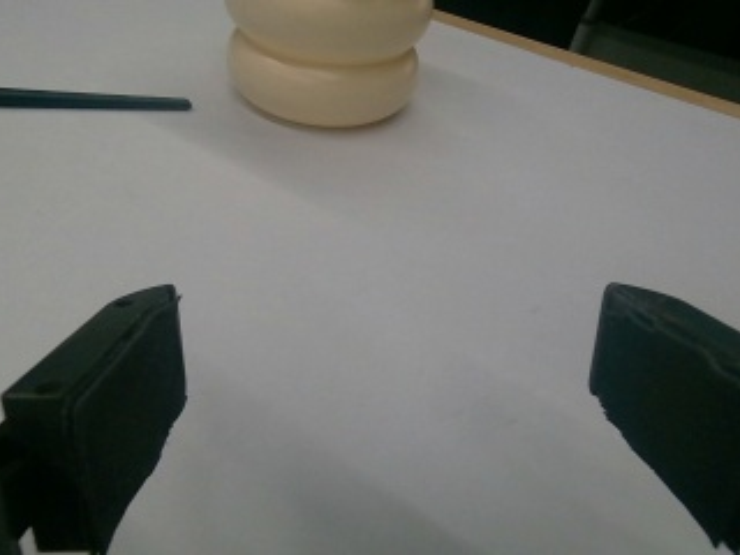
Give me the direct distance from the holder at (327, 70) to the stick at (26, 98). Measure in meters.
Close to 0.145m.
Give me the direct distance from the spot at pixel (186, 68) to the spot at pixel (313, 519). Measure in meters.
Close to 0.263m.
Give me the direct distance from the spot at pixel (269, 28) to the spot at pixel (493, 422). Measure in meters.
Close to 0.189m.
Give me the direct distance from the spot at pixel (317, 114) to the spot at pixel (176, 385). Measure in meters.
Close to 0.185m.
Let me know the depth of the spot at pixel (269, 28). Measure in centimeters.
Depth: 22.2cm.
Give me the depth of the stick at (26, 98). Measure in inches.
Maybe 9.0in.
